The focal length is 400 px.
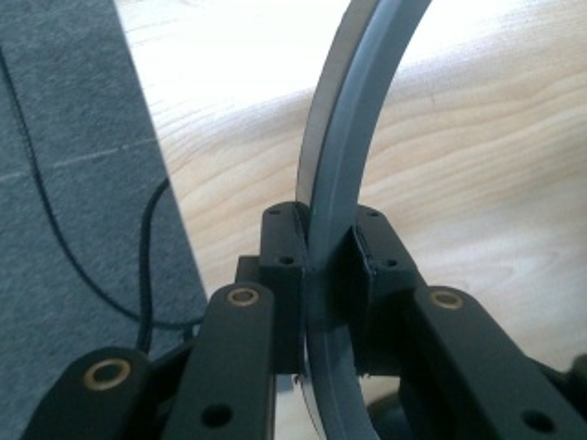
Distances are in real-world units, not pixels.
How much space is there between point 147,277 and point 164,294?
0.173ft

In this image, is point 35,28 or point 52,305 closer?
point 35,28

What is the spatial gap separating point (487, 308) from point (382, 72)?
273 mm

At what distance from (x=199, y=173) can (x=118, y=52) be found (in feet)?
2.301

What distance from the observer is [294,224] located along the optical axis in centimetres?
9.4

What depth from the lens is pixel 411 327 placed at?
0.240ft

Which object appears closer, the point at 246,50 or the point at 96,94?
the point at 246,50

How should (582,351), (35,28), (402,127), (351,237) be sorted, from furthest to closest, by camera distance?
(35,28), (582,351), (402,127), (351,237)

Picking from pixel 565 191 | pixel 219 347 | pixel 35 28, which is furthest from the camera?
pixel 35 28

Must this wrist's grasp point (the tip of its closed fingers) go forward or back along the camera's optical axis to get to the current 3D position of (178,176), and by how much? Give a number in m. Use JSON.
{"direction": "forward", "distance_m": 0.141}

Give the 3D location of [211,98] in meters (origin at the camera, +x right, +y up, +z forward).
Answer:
(-0.052, 0.077, 0.250)

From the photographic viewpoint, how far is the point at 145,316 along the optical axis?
0.897 metres

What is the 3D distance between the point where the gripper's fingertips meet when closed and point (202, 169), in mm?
162

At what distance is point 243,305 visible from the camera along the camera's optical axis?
71mm

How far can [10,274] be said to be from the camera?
0.841 m

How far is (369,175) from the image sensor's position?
0.275 meters

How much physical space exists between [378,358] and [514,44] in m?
0.281

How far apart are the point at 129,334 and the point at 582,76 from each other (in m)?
0.922

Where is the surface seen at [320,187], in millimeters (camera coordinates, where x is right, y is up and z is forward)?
(6, 7, 86)

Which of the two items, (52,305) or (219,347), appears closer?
(219,347)

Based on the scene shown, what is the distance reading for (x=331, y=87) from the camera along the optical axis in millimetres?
88

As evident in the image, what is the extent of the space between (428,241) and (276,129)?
135 millimetres

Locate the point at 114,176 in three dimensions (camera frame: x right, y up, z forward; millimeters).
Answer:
(-384, 93, 844)

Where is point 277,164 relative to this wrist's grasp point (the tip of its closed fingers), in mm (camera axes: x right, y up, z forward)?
(-17, 44, 150)

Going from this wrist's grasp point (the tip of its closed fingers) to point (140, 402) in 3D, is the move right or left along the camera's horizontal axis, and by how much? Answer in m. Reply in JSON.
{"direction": "left", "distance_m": 0.029}

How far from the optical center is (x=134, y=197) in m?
0.856

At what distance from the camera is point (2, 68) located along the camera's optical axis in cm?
77.8
